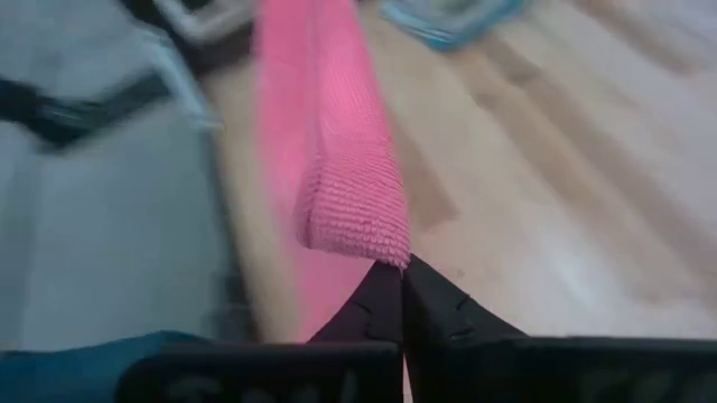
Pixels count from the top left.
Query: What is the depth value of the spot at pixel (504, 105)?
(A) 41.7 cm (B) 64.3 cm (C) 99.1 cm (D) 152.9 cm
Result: A
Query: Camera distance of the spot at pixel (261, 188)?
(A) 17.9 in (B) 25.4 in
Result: A
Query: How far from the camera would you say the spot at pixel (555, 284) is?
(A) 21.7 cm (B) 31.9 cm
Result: B
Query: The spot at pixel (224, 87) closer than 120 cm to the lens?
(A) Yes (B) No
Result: A
